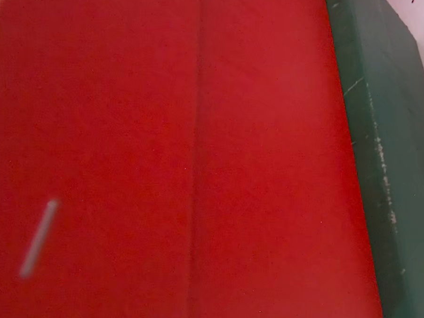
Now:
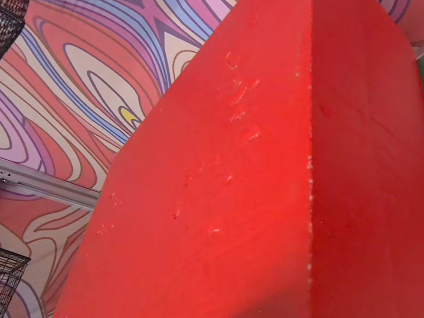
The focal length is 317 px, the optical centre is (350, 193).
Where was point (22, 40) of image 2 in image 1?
out of view
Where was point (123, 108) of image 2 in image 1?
hidden
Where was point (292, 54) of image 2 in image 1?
out of view
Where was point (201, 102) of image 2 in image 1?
out of view
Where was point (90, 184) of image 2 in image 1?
hidden
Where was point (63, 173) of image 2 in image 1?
out of view
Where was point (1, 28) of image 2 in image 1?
out of view
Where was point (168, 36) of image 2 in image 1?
out of view
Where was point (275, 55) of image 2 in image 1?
out of view
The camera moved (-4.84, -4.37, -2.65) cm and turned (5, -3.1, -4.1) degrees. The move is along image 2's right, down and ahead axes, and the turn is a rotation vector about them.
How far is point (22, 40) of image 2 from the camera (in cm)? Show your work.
Same point in image 1: out of view, so can't triangulate
Depth ≈ 45.8 cm
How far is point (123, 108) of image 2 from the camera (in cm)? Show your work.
Same point in image 1: hidden, so can't triangulate
Depth ≈ 56.3 cm
